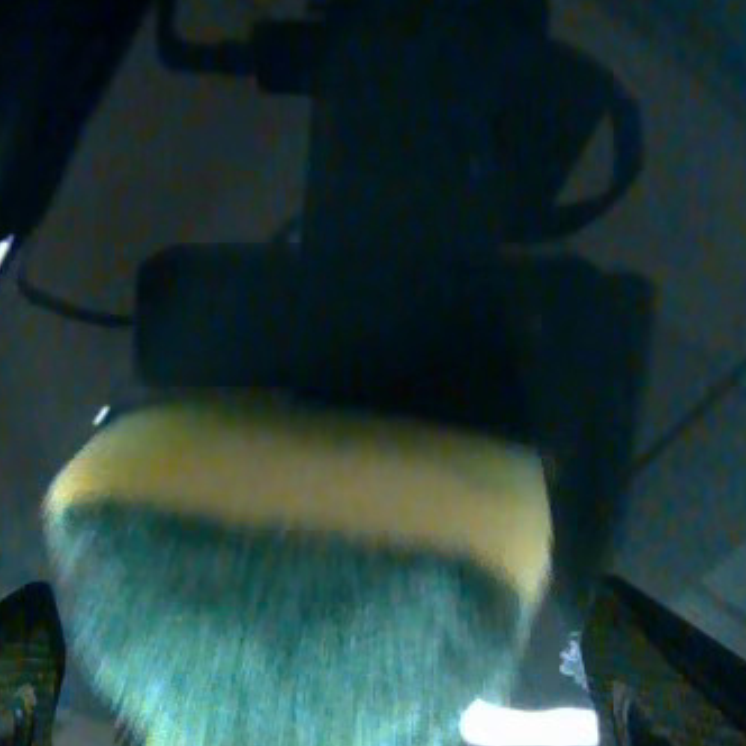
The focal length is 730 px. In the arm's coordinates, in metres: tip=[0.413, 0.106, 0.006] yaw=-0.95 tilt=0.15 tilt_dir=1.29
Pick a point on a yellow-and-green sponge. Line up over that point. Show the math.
Yellow-and-green sponge: at (306, 544)
Spot straight below the gripper: (329, 567)
Error right in the picture ≈ -0.001 m
Error up in the picture ≈ 0.018 m
Picture right, in the arm's axes = (cos(yaw), sin(yaw)) = (cos(-0.95), sin(-0.95)) = (0.582, -0.813)
Picture up, in the arm's axes = (-sin(yaw), cos(yaw)) = (0.813, 0.582)
Move = error right × picture right + error up × picture up = -0.001 × (0.582, -0.813) + 0.018 × (0.813, 0.582) = (0.014, 0.011) m
New position = tip + move = (0.413, 0.106) + (0.014, 0.011) = (0.427, 0.117) m
Distance to move = √(0.014² + 0.011²) = 0.018 m
Lined up before moving (within 0.02 m)? 0.018 < 0.02, so yes
